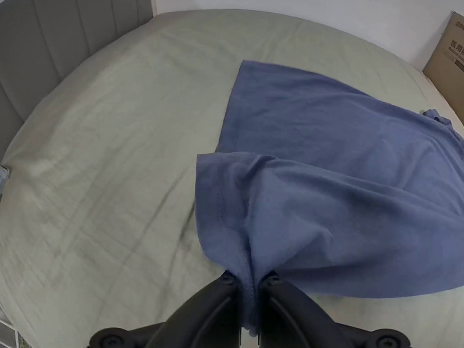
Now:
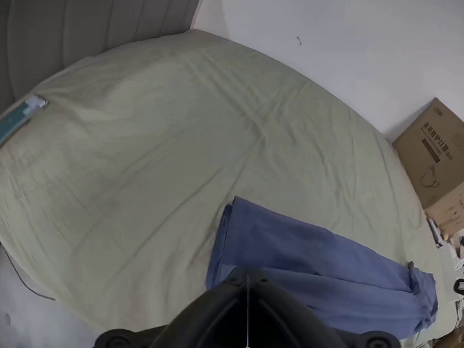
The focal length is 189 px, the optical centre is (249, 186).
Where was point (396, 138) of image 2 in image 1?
[425, 65]
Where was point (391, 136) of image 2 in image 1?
[419, 62]
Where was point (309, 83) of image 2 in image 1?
[306, 23]
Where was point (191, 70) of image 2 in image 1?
[144, 58]
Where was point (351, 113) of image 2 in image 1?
[366, 44]
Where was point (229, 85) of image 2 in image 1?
[193, 55]
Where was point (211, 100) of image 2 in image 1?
[164, 83]
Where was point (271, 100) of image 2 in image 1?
[254, 52]
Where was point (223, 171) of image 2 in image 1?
[176, 189]
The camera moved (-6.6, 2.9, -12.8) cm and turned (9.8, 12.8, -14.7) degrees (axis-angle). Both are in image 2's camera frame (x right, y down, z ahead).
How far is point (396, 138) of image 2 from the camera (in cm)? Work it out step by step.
In image 1: (425, 65)
Lens distortion: too large to triangulate
Depth ~ 105.6 cm
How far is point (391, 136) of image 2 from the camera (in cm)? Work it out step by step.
In image 1: (419, 62)
Lens distortion: too large to triangulate
Depth ~ 105.4 cm
